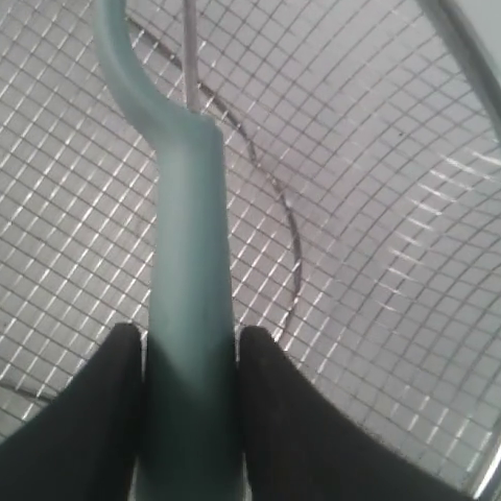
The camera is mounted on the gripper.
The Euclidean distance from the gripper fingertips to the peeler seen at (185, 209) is 4 centimeters.
